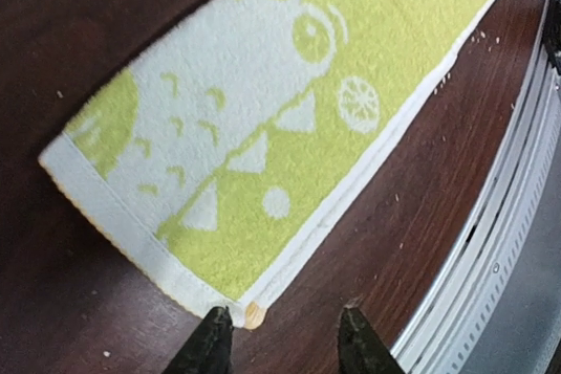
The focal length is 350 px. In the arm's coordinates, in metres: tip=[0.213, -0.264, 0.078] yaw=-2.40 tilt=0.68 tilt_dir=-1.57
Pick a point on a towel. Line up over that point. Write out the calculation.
Towel: pixel (219, 157)
Where the gripper would land: (215, 265)
Gap right in the picture ≈ 0.002 m
Gap up in the picture ≈ 0.050 m
Picture right, in the arm's axes = (cos(yaw), sin(yaw)) = (cos(-2.40), sin(-2.40)) = (-0.737, -0.675)
Picture up, in the arm's axes = (-sin(yaw), cos(yaw)) = (0.675, -0.737)
Move = gap right · picture right + gap up · picture up = 0.002 · (-0.737, -0.675) + 0.050 · (0.675, -0.737) = (0.032, -0.038) m
New position = tip + move = (0.213, -0.264) + (0.032, -0.038) = (0.245, -0.302) m
Distance to move = √(0.032² + (-0.038)²) = 0.050 m
Lined up before the move (within 0.02 m)? 0.050 ≥ 0.02, so no
